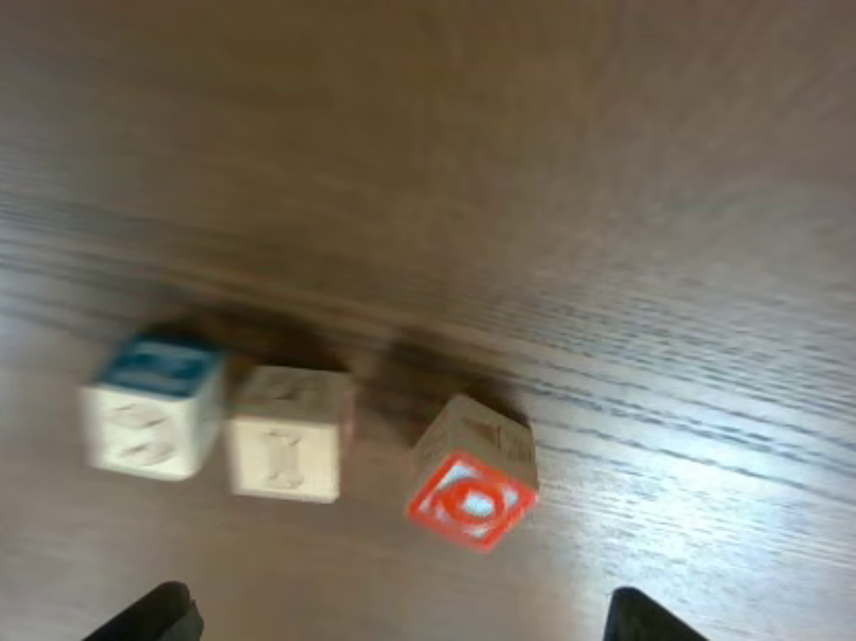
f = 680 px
Measure the width of the blue-topped block near (163, 365) from the image. Report lengths in centimetres. Roughly is fine. Number only. -> 3
How far into the scene is the blue-topped block near (163, 365), counting from the camera, in centimetres? Roughly is fine. Number only. -> 19
Could you estimate how far the cube near (473, 458) is from the camera, in centimetres? Roughly is fine. Number only. -> 18
Looking at the picture, what's the actual width of the cube near (473, 458), in centimetres? Roughly is fine. Number only. -> 4
